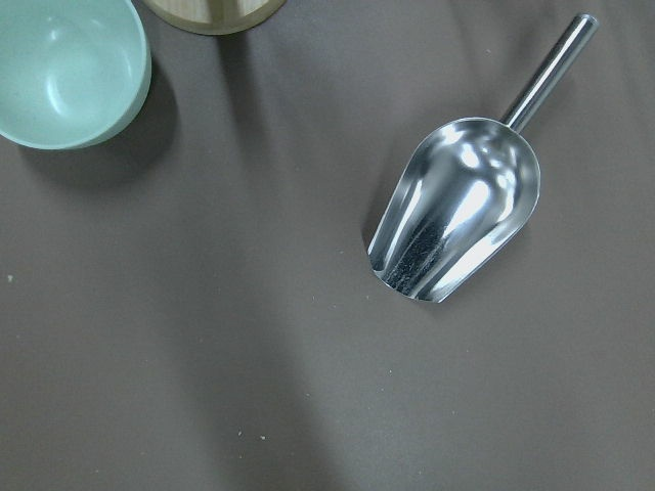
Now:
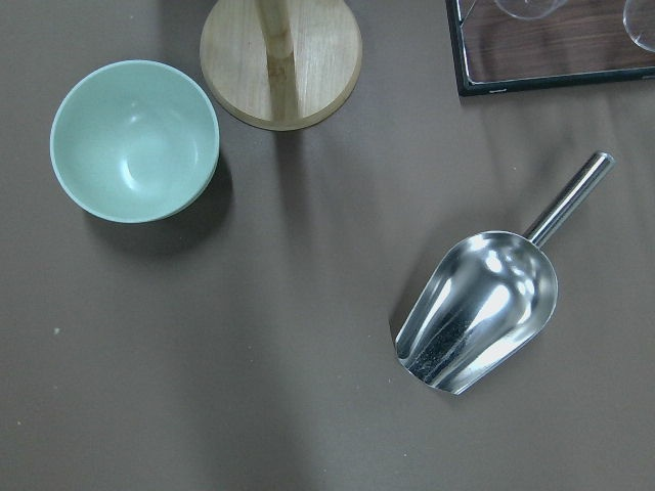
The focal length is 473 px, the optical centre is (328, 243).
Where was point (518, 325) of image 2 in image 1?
[500, 222]
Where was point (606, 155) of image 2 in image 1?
[588, 17]
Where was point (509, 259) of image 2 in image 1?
[486, 151]
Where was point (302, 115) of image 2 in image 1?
[243, 12]
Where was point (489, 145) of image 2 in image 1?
[458, 27]
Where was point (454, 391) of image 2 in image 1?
[436, 299]
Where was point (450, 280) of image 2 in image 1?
[422, 182]
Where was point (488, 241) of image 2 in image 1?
[462, 133]
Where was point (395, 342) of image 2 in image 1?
[368, 254]
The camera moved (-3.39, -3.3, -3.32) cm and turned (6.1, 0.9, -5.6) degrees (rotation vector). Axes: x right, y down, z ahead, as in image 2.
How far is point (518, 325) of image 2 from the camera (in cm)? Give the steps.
In image 1: (500, 222)
Lens distortion: small
Without the rotation = (500, 222) rotated by (-6.1, -0.9, 5.6) degrees = (491, 289)
Parallax in y = 289 - 325 = -36 px
Pixels from centre = 289 - 243 = 46 px
Depth = (focal length * move down - pixels from centre * move ahead) / parallax = (473 * (-3.3) - 46 * (-3.32)) / (-36) = (-1560.9 - (-152.72)) / (-36) = -1408.18 / (-36) = 39.1 cm
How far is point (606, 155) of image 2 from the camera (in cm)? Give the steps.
In image 1: (588, 17)
Lens distortion: small
Without the rotation = (588, 17) rotated by (-6.1, -0.9, 5.6) degrees = (586, 102)
Parallax in y = 102 - 155 = -53 px
Pixels from centre = 102 - 243 = -141 px
Depth = (focal length * move down - pixels from centre * move ahead) / parallax = (473 * (-3.3) - (-141) * (-3.32)) / (-53) = (-1560.9 - 468.12) / (-53) = -2029.02 / (-53) = 38.3 cm
